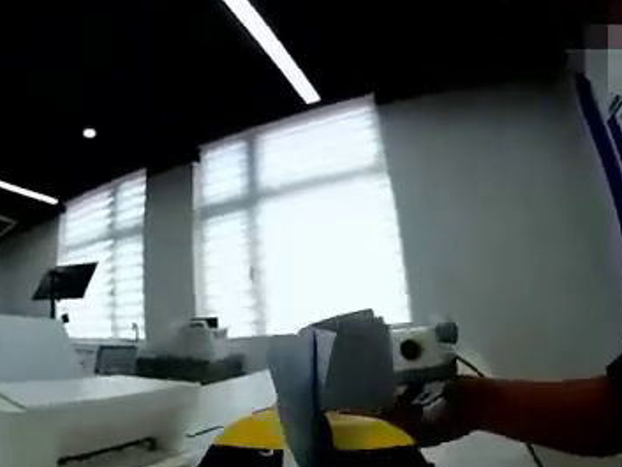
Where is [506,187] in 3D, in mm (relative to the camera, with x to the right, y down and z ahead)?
(1393, -329, 2377)

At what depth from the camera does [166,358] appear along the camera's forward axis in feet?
7.961

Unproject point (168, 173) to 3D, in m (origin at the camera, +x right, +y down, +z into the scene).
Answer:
(-1.408, -0.596, 3.456)

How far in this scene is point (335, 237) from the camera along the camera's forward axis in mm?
2763

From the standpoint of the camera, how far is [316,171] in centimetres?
293.8

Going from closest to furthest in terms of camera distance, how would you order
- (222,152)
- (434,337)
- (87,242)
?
1. (434,337)
2. (222,152)
3. (87,242)

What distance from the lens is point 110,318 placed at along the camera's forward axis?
338.2cm

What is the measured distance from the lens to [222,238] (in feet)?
10.184

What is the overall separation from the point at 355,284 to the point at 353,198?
2.121 feet

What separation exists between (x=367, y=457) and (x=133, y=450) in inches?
26.56

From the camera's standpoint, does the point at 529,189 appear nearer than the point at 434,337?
No

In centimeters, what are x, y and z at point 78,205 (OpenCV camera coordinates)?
(-291.2, -36.3, 399.7)

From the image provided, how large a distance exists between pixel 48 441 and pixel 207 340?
7.016 feet

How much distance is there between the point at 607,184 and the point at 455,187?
122.2 cm

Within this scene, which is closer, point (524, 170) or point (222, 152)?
point (524, 170)

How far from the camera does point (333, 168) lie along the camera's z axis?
2.882m

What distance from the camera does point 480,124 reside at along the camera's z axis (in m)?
2.543

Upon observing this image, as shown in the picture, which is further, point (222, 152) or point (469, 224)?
point (222, 152)

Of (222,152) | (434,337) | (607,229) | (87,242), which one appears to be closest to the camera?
(434,337)

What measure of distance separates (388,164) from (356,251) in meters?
0.696

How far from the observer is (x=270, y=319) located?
2.789 m

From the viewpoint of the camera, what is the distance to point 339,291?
8.725 ft

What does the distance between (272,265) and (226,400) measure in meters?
1.746
